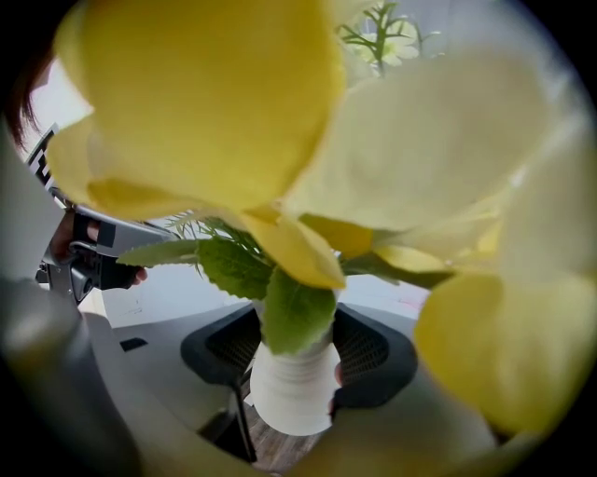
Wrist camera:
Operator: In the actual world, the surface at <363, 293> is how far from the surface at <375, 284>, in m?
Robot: 0.095 m
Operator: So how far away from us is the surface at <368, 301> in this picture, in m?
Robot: 0.765 m
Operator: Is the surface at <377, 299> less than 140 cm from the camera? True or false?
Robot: True
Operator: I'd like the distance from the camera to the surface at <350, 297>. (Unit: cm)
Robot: 80.5 cm
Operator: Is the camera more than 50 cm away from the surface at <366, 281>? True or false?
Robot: True
